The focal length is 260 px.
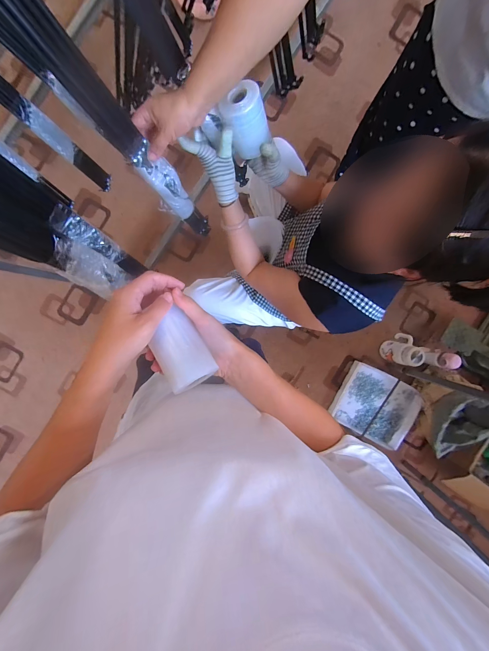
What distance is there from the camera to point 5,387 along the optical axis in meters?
1.254

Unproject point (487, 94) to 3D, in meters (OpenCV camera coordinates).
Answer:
(0.446, -0.424, 0.473)

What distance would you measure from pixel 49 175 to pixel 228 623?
62.92 inches

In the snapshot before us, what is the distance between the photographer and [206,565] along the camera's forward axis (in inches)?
6.03

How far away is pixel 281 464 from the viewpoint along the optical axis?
0.225 metres

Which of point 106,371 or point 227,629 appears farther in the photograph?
point 106,371

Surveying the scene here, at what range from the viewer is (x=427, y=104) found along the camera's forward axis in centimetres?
59.0

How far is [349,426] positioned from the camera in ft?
4.190

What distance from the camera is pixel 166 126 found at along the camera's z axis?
430 millimetres

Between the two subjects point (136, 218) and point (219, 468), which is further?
point (136, 218)

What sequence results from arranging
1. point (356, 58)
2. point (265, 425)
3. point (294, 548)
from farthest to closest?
point (356, 58) > point (265, 425) > point (294, 548)

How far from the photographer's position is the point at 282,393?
0.331 m

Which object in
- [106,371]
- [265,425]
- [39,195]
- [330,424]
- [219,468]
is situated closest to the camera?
[219,468]

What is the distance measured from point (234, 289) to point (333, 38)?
4.493ft

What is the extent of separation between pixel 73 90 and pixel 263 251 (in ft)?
1.977

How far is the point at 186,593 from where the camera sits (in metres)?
0.141

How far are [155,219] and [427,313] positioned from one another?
1.463 metres

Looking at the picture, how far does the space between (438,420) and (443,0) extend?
1.312 meters

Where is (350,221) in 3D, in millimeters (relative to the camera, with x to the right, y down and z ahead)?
(191, -188, 464)

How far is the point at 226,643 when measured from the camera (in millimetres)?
124

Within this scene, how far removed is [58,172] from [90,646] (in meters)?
1.566

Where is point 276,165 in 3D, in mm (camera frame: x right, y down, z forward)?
(72, -361, 581)

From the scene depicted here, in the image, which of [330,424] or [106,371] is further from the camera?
[330,424]
